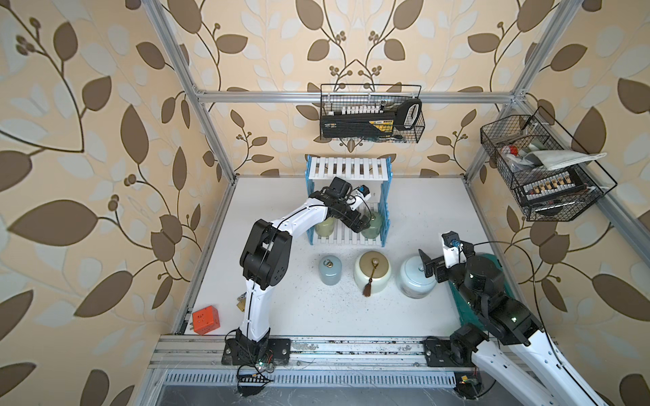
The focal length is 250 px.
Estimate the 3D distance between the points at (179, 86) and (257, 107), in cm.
27.0
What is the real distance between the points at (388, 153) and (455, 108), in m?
0.323
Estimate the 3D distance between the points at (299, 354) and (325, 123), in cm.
73.9
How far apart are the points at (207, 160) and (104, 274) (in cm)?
57.9
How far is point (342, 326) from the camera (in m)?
0.811
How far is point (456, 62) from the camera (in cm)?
85.1
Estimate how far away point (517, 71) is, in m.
0.874
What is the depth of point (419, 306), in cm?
84.3
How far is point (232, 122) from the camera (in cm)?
104.3
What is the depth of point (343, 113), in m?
0.852
